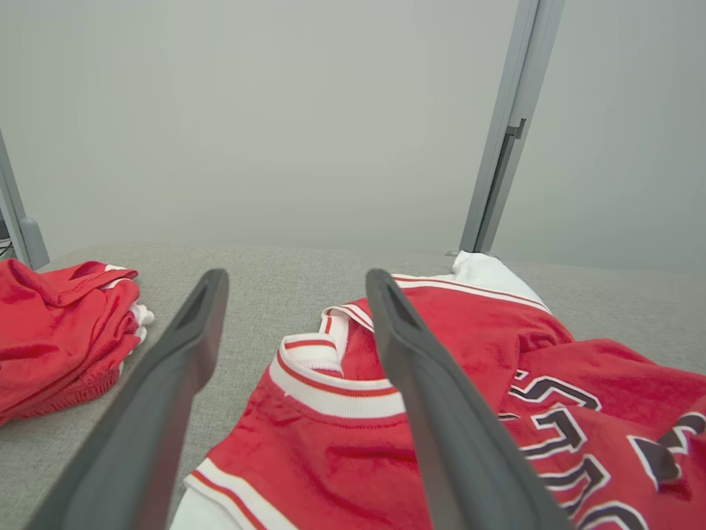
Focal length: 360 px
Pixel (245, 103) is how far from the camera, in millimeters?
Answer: 621 mm
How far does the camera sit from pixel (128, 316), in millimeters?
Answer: 253 mm
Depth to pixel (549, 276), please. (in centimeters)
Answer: 43.1 cm
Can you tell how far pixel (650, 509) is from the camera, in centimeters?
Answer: 15.3 cm
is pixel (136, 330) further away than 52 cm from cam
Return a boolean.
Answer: false
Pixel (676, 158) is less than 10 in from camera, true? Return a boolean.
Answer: false
